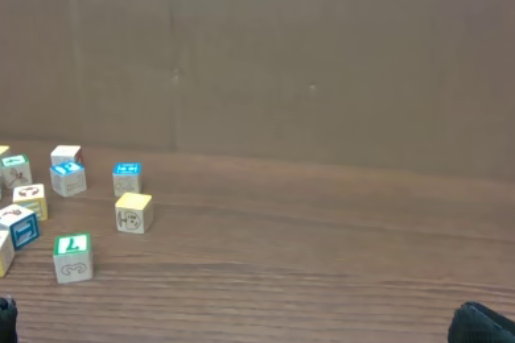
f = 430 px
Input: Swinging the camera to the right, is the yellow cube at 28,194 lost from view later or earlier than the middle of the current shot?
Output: earlier
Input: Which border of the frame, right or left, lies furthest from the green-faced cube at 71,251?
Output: right
